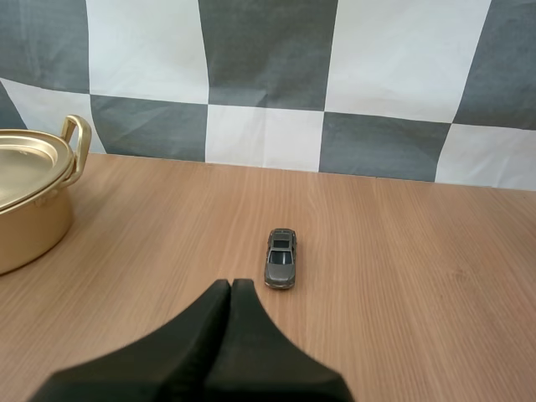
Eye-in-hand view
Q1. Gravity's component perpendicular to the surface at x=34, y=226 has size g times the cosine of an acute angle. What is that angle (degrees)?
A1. about 78°

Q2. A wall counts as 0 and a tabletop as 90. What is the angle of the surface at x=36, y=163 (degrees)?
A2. about 85°

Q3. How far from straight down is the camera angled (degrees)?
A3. about 55°

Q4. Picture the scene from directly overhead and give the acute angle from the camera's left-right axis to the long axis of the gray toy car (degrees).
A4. about 85°

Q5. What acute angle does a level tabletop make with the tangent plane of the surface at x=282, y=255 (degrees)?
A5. about 19°

